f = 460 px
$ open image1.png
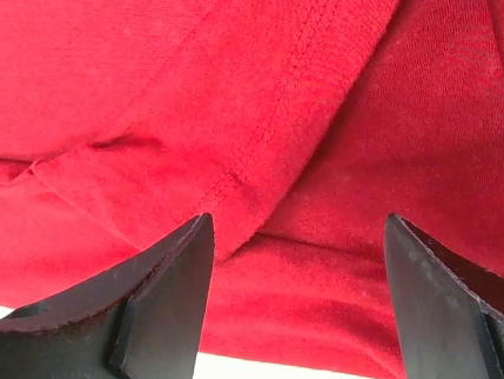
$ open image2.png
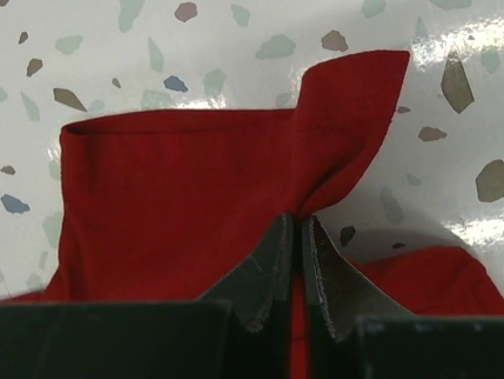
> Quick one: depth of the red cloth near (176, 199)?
223 mm.
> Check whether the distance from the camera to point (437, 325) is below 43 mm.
Yes.
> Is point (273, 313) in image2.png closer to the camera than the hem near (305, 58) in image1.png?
Yes.
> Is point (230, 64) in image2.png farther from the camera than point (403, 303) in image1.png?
Yes.
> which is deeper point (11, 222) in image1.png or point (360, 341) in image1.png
Point (11, 222) in image1.png.
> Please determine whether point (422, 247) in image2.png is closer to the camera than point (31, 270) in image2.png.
Yes.
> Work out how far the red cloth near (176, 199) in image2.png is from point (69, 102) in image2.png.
68 mm.
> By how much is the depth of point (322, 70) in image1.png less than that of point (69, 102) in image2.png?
81 mm.
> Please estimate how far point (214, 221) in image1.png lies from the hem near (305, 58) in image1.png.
74 mm.
